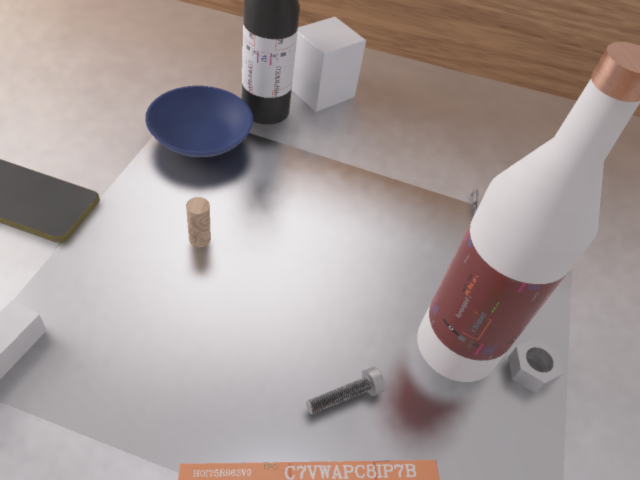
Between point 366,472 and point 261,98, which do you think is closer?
point 366,472

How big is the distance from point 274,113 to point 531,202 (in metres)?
0.40

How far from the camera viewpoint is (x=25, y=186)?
57.1 cm

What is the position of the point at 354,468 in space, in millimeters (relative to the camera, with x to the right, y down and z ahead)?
(25, 164, 407)

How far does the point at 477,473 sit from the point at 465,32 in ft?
2.24

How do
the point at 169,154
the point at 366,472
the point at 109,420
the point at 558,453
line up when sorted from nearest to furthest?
the point at 366,472
the point at 109,420
the point at 558,453
the point at 169,154

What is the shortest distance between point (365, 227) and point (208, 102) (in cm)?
24.9

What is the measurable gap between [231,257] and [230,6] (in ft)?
1.90

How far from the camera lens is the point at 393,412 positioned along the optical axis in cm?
47.5

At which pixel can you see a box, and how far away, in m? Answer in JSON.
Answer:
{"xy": [327, 63], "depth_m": 0.671}

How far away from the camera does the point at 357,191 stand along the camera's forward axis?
0.64m

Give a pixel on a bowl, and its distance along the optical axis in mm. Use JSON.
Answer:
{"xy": [199, 120], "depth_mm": 676}

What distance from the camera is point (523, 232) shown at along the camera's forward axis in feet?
1.18

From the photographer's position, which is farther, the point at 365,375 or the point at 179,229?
the point at 179,229

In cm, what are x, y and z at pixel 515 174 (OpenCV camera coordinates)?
(12.6, -4.2, 36.6)

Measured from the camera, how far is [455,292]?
438mm

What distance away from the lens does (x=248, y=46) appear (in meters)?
0.62

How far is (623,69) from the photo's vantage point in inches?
11.39

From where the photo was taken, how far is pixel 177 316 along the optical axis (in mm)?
508
